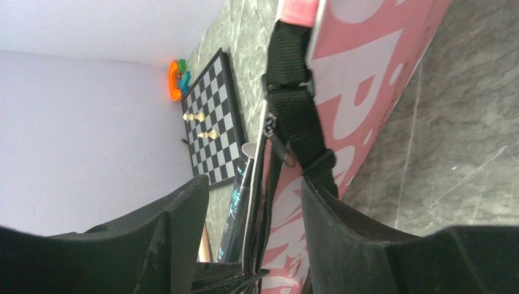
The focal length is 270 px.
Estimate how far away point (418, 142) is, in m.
0.301
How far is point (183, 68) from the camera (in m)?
0.883
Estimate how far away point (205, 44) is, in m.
0.745
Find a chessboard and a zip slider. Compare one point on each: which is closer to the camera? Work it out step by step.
Chessboard: pixel (210, 100), depth ≈ 69.3 cm
Zip slider: pixel (285, 155), depth ≈ 14.1 cm
Depths: 14.1 < 69.3
Closer to the camera: zip slider
